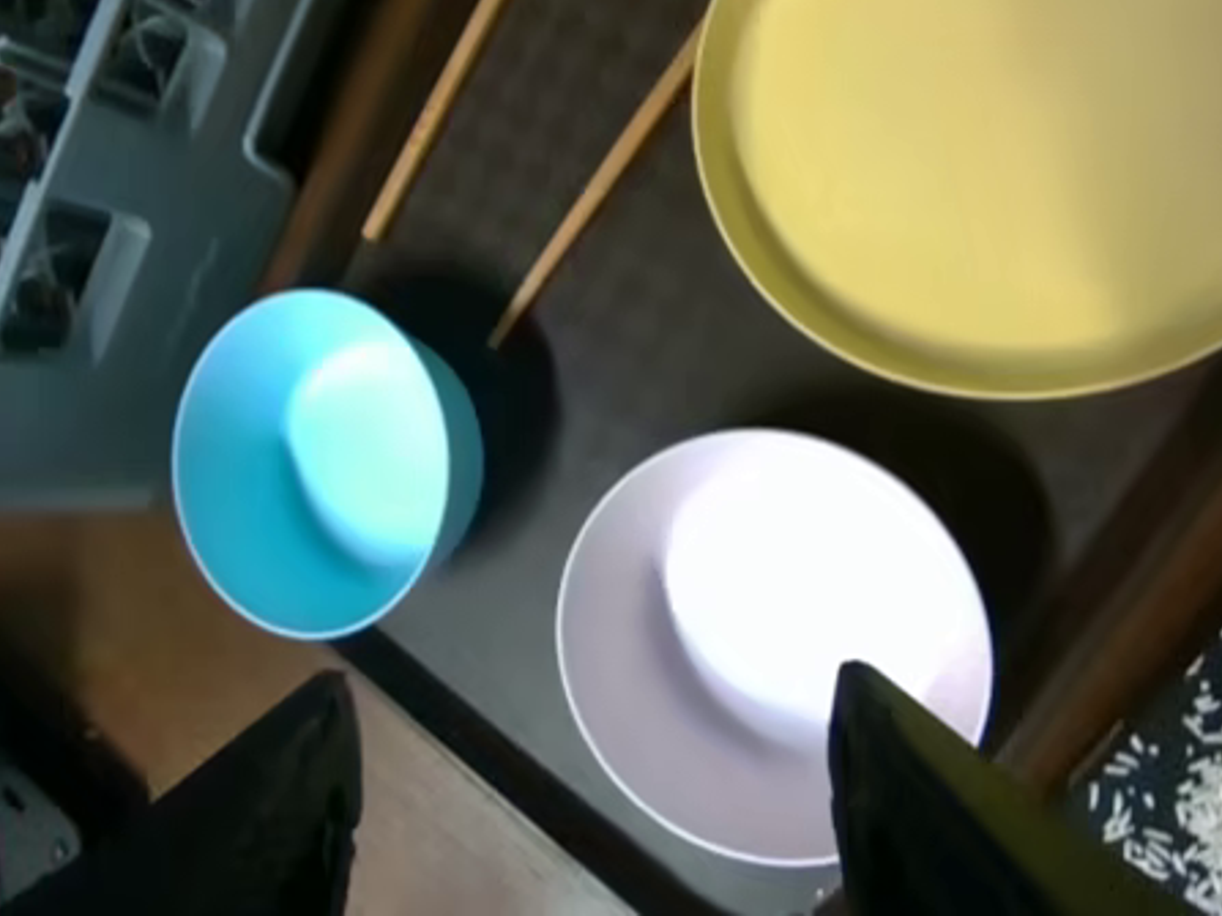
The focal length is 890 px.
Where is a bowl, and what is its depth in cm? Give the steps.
Location: (326, 436)
Edges: (206, 353), (423, 569)
Size in pixels = √((423 − 206)² + (569 − 353)²) = 306 px
Actual size ≈ 11.2 cm
Depth = focal length × actual size ÷ size in pixels = 890 × 11.2 ÷ 306 = 32.6 cm
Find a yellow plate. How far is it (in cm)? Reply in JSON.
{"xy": [1056, 135], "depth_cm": 25.7}
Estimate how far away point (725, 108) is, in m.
0.288
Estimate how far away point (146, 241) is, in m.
0.324
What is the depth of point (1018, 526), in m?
0.261
